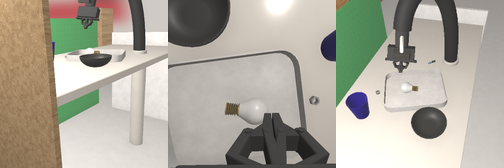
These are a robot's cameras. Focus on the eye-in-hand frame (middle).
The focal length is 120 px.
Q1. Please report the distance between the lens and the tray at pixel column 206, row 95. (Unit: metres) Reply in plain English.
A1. About 0.276 m from the camera.

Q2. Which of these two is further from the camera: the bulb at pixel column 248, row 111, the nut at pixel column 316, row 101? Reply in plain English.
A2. The nut, I'd say.

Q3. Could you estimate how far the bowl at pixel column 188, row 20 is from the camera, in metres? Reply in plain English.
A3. The camera is 0.261 m from the bowl at pixel column 188, row 20.

